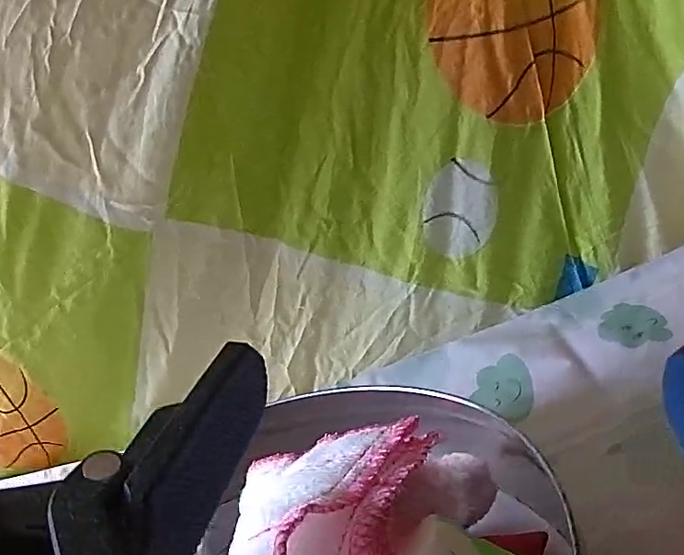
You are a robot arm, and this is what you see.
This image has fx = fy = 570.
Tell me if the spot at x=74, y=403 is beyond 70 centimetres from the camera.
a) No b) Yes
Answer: a
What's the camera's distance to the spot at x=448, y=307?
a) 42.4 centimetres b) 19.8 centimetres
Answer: a
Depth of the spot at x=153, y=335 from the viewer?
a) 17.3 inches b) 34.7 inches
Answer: a
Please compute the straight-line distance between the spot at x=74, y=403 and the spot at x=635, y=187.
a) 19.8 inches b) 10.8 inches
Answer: a
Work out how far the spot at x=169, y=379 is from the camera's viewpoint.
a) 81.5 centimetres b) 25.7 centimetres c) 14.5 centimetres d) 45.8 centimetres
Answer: d
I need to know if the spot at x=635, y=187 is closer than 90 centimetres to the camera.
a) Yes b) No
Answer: a
